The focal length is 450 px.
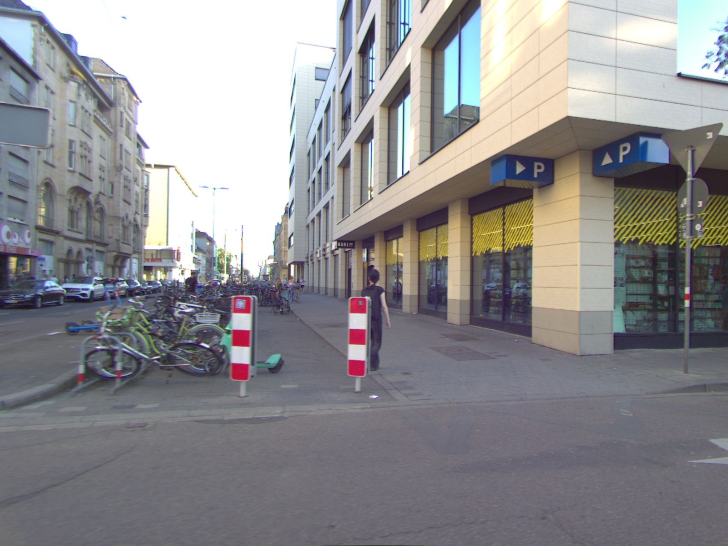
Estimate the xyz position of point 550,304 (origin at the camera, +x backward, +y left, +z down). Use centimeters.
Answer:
(-911, -387, 62)

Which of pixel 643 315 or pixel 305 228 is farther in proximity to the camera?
pixel 305 228

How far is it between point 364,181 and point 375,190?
5.33 meters

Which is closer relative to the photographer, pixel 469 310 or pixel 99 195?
pixel 469 310

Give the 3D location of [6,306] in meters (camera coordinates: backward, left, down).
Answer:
(-23.36, 18.06, 1.64)

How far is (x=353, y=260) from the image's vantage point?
28208mm

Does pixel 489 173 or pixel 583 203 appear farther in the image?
pixel 489 173

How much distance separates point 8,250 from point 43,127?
32.6 metres

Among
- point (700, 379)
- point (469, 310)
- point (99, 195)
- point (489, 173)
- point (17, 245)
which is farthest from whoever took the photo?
point (99, 195)

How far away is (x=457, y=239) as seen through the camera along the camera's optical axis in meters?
13.5

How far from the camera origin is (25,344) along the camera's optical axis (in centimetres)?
848

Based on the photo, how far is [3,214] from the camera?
31992 millimetres

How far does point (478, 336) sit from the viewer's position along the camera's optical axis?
10.6m

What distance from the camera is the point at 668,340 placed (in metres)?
9.34

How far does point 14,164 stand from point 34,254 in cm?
656

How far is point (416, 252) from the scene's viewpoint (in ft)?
59.5

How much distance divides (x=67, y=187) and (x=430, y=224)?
38100mm

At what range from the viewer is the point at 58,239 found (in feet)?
132

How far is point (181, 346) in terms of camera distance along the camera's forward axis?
603 cm

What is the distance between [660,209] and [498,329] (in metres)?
4.47

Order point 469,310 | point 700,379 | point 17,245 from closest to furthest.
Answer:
point 700,379 < point 469,310 < point 17,245

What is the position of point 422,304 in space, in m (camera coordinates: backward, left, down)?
(-18.18, -2.43, 1.23)

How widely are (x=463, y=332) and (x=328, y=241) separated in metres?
27.3
